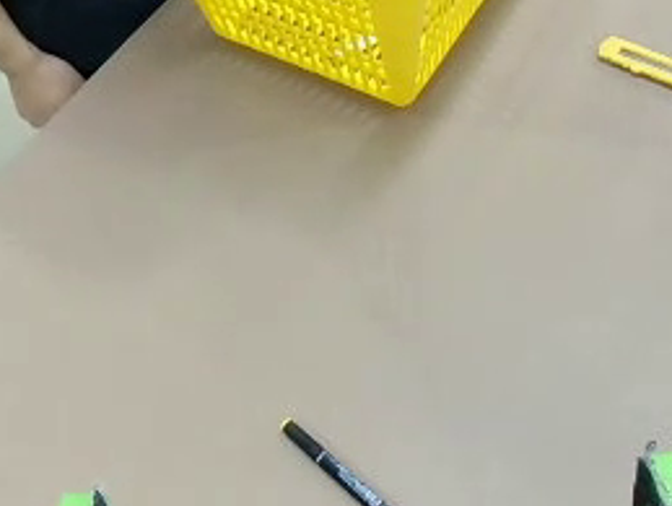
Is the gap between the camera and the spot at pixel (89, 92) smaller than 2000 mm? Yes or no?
yes

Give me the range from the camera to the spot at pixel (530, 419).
592 mm

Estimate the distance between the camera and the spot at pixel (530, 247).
651 mm

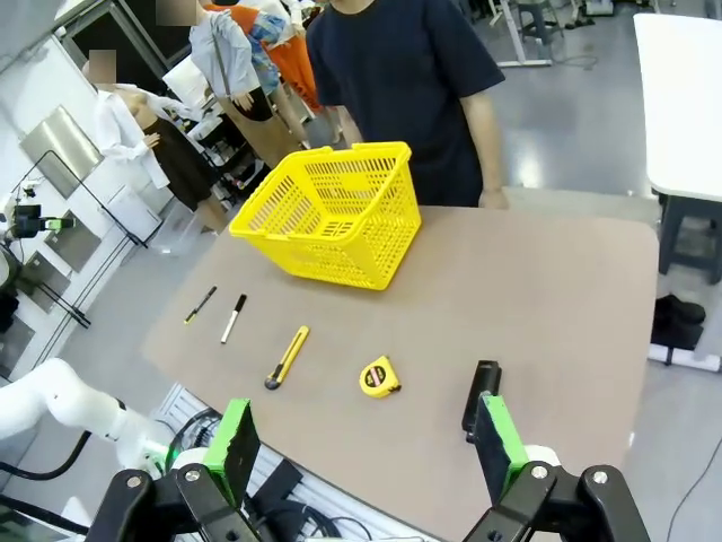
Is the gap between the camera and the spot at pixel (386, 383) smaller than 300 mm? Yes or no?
no

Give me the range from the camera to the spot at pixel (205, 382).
861 mm

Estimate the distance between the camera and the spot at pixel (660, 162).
685 mm

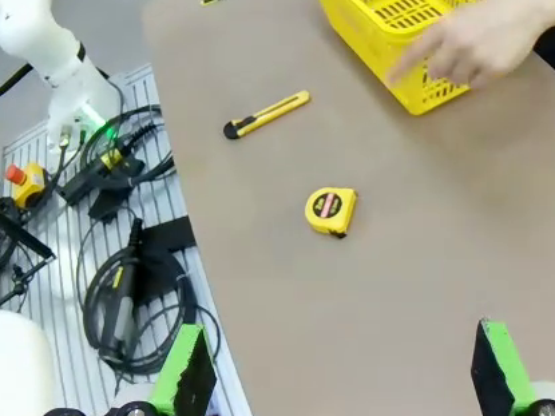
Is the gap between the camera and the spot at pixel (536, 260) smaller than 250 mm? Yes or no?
no

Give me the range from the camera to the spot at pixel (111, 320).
753 mm

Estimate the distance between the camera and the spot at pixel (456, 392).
468 mm

